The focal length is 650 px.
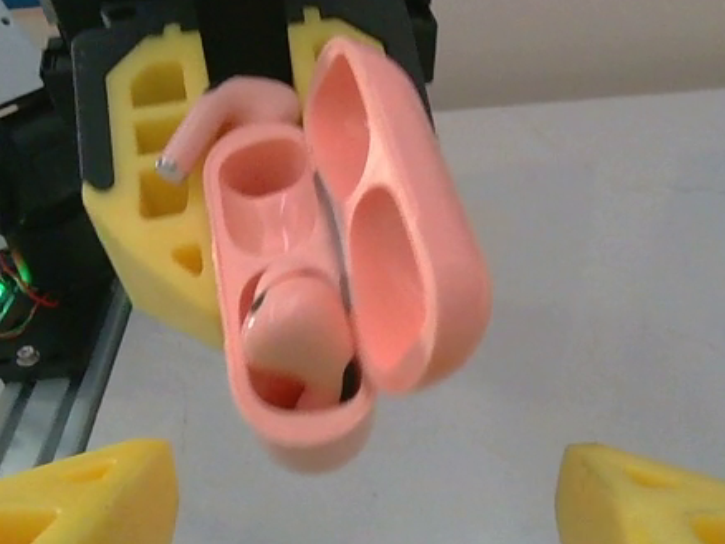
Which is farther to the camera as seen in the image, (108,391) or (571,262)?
(571,262)

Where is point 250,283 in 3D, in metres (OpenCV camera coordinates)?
(-0.017, 0.002, 0.101)

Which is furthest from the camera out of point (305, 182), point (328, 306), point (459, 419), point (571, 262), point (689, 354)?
point (571, 262)

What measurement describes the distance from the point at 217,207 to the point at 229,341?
2.5 centimetres

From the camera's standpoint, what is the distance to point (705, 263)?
0.460 meters

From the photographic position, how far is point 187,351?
42.3cm

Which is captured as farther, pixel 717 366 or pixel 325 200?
pixel 717 366

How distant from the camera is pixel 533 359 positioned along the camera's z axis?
0.399 meters

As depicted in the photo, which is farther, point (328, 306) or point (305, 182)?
point (305, 182)

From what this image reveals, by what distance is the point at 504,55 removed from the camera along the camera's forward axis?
72.3cm

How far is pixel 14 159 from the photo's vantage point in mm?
386

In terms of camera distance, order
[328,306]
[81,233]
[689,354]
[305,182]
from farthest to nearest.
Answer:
[81,233] > [689,354] > [305,182] > [328,306]

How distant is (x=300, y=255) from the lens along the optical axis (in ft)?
0.334

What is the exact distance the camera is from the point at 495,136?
2.070 feet

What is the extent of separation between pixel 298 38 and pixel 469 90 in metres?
0.649

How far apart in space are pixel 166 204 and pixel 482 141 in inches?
21.31

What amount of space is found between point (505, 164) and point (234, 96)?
497 mm

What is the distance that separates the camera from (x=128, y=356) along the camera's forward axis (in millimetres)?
423

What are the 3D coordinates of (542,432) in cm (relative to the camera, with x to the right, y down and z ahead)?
(9.7, 8.7, 35.8)

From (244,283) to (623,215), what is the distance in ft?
1.548

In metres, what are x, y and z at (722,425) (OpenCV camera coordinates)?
(0.194, 0.083, 0.353)

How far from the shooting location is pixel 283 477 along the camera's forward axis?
0.346 metres

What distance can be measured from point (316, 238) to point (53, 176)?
355 millimetres
